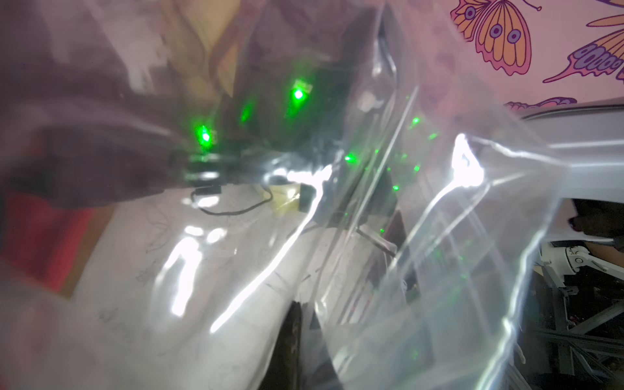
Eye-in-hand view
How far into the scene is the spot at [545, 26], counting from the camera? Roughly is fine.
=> 40 centimetres
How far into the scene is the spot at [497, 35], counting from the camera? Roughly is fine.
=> 44 centimetres
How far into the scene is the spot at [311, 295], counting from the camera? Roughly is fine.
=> 26 centimetres
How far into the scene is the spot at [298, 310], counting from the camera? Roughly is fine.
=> 9 centimetres
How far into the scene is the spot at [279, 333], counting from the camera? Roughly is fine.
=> 8 centimetres
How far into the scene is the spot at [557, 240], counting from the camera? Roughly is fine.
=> 25 centimetres
